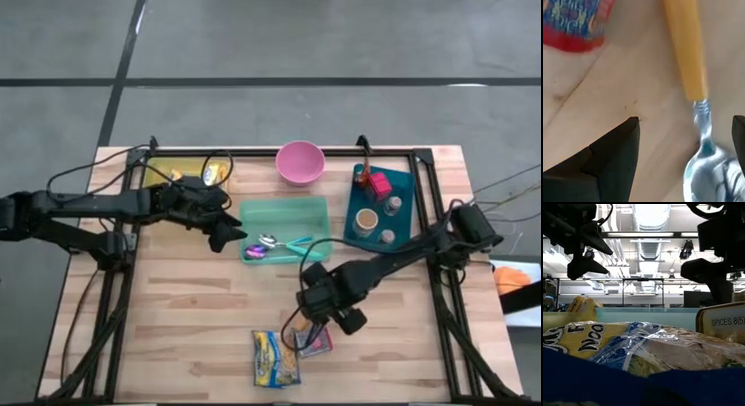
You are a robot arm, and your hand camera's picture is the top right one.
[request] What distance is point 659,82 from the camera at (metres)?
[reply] Roughly 0.134 metres.
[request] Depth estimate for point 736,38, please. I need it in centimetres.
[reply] Its depth is about 12.5 centimetres.
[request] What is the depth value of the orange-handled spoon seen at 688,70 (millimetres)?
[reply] That's 124 millimetres.
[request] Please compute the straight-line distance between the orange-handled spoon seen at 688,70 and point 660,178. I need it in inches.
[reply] The distance is about 3.0 inches.
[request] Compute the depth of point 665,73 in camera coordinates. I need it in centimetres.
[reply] It's about 13.2 centimetres away.
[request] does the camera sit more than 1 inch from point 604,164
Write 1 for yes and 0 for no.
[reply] 1
